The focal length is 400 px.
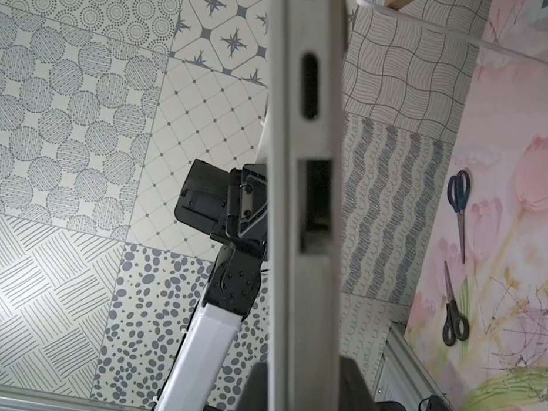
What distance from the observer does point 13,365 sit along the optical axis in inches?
33.87

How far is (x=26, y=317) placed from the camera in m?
0.84

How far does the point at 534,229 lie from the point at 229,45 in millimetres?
603

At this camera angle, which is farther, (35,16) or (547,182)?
(35,16)

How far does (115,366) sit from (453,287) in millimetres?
692

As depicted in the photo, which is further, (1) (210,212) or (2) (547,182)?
(2) (547,182)

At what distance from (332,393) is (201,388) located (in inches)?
20.37

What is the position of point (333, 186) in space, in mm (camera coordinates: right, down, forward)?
(9, -3, 60)

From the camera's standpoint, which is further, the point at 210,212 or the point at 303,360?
the point at 210,212

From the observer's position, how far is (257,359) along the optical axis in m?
0.90

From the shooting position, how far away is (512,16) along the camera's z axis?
2.157 feet

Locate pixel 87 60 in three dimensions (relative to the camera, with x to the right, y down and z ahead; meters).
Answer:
(-0.349, -0.257, 0.744)

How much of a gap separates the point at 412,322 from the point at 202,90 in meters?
0.61

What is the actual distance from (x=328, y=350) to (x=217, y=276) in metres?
0.44

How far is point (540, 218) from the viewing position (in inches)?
20.98

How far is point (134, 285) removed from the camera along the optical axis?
2.765ft

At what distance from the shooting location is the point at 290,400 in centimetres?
6.7

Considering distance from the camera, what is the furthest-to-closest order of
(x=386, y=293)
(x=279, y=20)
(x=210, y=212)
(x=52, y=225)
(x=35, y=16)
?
1. (x=386, y=293)
2. (x=52, y=225)
3. (x=35, y=16)
4. (x=210, y=212)
5. (x=279, y=20)

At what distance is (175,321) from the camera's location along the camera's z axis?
34.13 inches

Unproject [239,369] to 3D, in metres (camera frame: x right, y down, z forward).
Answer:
(-0.071, 0.326, 0.911)

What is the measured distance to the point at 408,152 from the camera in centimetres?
83.2

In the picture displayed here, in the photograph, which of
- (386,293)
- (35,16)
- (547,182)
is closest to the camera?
(547,182)

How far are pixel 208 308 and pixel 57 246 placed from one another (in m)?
0.46
